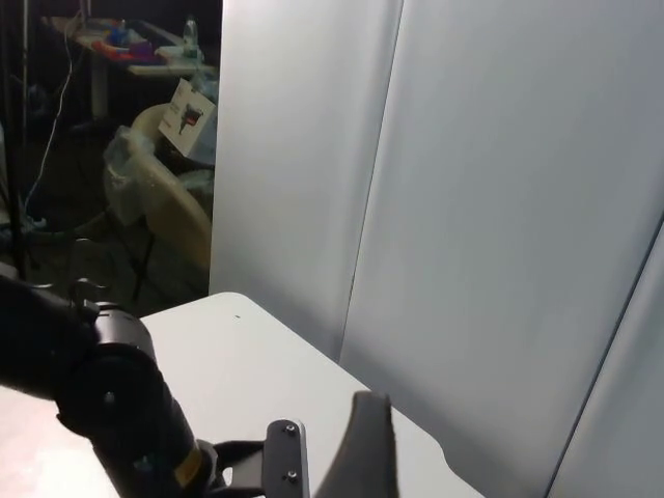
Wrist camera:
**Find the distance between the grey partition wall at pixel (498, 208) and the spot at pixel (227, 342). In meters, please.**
Looks like 0.490m.

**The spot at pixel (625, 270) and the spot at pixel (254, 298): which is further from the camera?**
The spot at pixel (254, 298) is further away.

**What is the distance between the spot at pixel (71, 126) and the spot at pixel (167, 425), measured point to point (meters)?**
They're about 3.414m apart.

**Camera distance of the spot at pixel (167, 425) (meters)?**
It's roughly 0.363m from the lens.

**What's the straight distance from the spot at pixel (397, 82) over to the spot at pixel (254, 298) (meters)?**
0.551m

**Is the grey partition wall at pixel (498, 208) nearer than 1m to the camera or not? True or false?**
true

